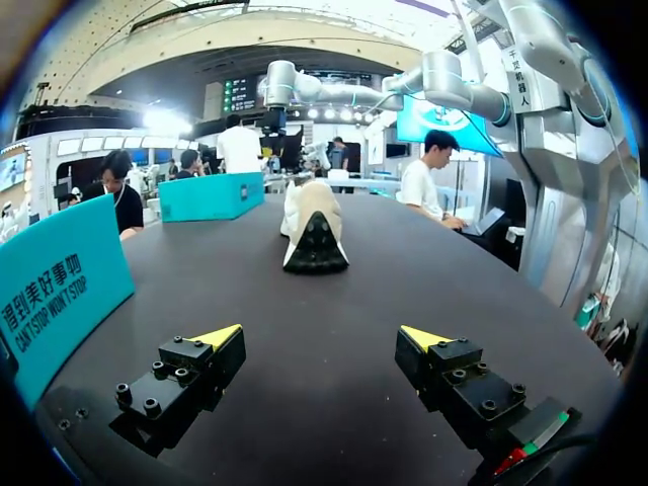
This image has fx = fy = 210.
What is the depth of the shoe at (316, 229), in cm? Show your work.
Physical size ≈ 12.2 cm
Edge pixels: (316, 181), (316, 272)
Size in the image = 272 − 181 = 91 px
Depth = focal length × physical size ÷ size in the image = 210 × 12.2 ÷ 91 = 28.2 cm
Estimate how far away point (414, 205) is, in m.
1.212
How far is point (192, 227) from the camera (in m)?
0.528
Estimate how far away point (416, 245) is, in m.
0.412
